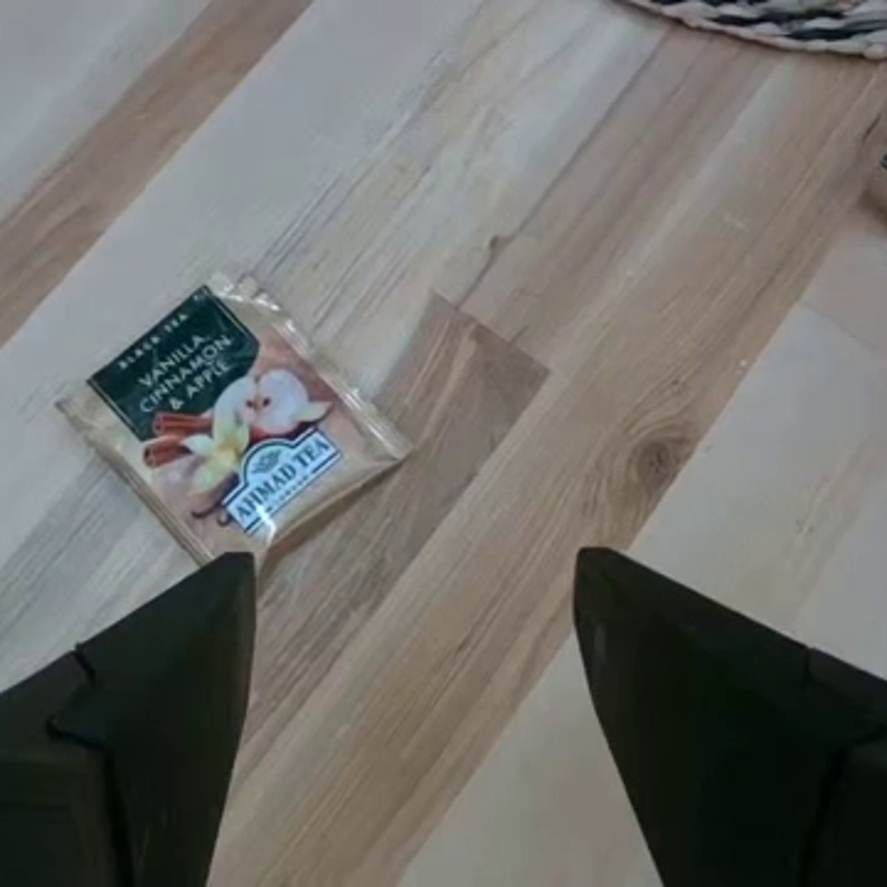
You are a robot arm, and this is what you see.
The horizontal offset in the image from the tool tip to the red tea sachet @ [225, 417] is 44 millimeters to the left.
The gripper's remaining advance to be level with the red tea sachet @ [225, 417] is 113 millimeters.
